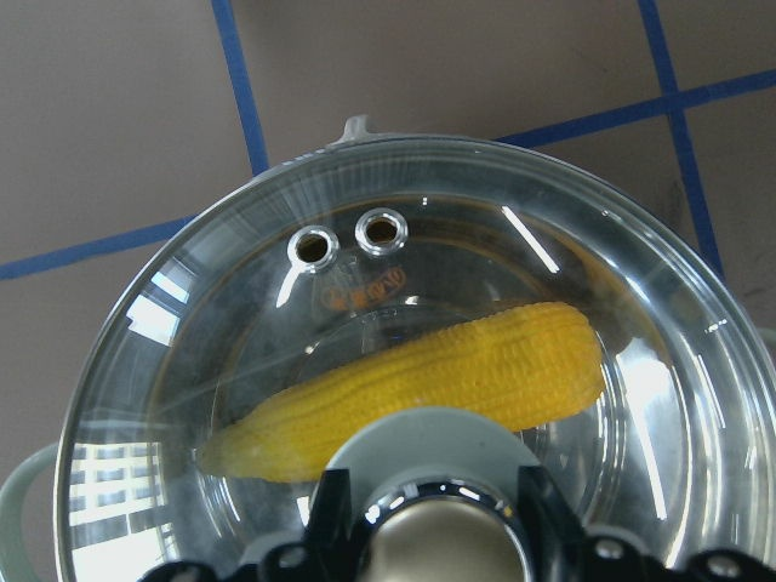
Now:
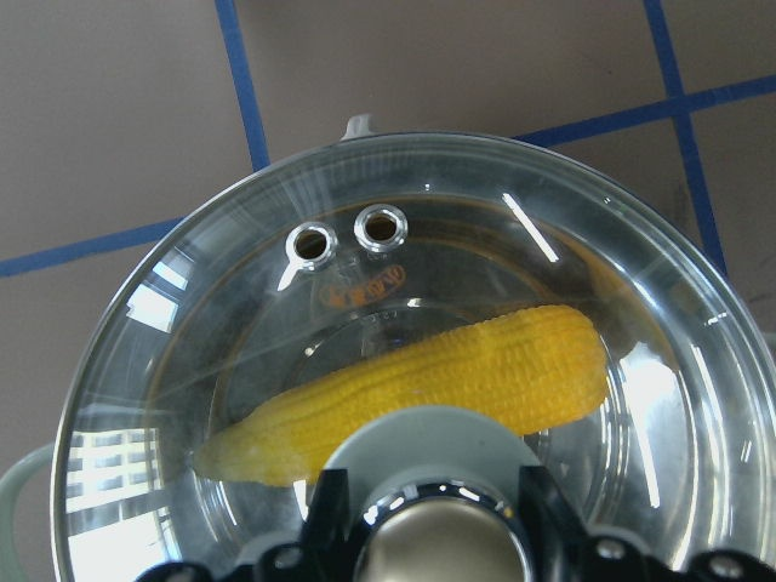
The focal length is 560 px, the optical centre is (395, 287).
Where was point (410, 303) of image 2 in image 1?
[408, 301]
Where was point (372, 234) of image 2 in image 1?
[373, 238]
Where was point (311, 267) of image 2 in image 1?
[312, 270]
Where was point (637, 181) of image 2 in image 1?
[632, 178]
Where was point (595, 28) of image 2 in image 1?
[590, 26]
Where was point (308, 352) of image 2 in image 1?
[308, 350]
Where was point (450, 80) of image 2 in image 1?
[446, 80]
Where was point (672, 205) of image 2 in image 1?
[667, 201]
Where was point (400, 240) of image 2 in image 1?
[400, 244]
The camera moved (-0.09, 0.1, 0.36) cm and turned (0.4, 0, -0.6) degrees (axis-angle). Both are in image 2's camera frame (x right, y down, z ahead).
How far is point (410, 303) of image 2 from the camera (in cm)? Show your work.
Match in image 1: (408, 301)
Lens distortion: small
Without the rotation = (408, 301) rotated by (-0.4, 0, 0.6) degrees = (408, 305)
Shift in x = 408 - 410 = -2 px, too small to triangulate
Estimated depth: about 25.5 cm
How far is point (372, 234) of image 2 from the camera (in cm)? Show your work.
Match in image 1: (373, 238)
Lens distortion: small
Without the rotation = (373, 238) rotated by (-0.4, 0, 0.6) degrees = (374, 242)
Shift in y = 242 - 234 = 8 px, too small to triangulate
Estimated depth: about 21.7 cm
